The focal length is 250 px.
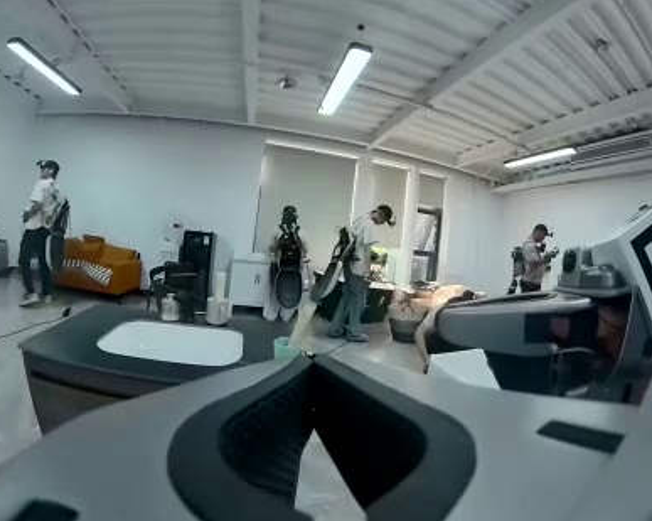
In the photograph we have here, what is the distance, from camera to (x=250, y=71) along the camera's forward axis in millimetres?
2071

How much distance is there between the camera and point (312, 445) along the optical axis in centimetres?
132.1

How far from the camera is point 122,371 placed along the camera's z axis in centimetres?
49.7

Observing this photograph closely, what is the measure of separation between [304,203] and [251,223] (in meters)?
0.879

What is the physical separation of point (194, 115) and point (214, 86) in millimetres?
676

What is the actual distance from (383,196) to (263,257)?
2.307 m

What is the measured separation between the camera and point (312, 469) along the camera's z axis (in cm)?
111.2

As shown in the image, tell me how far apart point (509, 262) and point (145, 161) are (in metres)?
6.843

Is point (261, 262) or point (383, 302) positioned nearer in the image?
point (261, 262)

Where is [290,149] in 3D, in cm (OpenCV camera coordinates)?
(-54.7, -175.9, 374.6)

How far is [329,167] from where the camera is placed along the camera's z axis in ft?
13.003

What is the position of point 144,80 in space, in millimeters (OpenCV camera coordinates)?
(-2281, -2250, 2267)

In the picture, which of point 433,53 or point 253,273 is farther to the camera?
point 253,273

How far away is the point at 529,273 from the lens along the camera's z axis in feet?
9.792

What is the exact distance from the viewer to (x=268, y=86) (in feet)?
8.498

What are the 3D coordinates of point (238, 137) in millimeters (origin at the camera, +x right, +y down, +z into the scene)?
(-1314, -1856, 3424)

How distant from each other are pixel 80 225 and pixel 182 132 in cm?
212.4

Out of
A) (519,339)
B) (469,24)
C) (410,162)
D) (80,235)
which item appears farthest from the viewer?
(410,162)

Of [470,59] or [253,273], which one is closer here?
[470,59]

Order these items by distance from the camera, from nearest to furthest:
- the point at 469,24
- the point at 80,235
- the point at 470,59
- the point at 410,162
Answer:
the point at 469,24, the point at 470,59, the point at 80,235, the point at 410,162

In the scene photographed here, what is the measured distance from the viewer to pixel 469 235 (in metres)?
4.620

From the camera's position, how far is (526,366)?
15.6 centimetres

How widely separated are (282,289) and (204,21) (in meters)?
2.802
